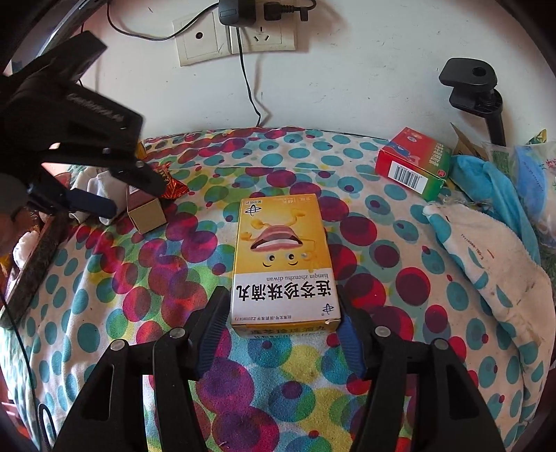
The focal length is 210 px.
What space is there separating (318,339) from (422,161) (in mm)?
190

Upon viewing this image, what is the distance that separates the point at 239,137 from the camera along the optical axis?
26.9cm

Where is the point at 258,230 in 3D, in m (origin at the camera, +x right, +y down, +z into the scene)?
(-0.011, -0.003, 0.123)

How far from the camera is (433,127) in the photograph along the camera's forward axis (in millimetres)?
221

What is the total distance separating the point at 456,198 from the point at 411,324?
0.17 meters

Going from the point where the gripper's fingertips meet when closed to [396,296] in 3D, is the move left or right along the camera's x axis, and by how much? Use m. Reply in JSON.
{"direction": "right", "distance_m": 0.076}

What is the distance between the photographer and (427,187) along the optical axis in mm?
164

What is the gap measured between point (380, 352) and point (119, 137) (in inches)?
6.20

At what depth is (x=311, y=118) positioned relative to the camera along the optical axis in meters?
0.27

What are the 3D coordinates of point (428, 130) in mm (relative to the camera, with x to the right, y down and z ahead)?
(221, -155, 228)

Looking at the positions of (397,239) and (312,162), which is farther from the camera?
(312,162)

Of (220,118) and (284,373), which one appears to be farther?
(220,118)

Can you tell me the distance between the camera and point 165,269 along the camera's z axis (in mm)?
145

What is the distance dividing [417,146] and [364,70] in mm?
120

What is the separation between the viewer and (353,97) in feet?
0.75

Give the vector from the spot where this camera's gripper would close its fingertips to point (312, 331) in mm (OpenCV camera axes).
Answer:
(16, 11, -31)

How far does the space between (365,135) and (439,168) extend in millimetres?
136

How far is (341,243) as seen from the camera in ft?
0.49

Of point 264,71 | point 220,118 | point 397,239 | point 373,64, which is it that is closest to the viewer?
point 397,239

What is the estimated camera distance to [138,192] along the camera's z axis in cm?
16.1

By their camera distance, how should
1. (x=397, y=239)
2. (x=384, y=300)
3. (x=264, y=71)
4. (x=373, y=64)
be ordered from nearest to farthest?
(x=384, y=300)
(x=397, y=239)
(x=373, y=64)
(x=264, y=71)

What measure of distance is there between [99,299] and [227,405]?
13.2 cm

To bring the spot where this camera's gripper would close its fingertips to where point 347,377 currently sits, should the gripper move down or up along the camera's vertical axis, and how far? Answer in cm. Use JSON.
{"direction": "down", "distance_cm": 4.0}

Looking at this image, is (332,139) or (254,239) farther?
(332,139)

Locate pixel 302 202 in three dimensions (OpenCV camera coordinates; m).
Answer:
(0.016, -0.021, 0.135)

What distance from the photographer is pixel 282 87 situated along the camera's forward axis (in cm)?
23.9

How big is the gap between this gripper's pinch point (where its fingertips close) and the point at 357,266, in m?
0.06
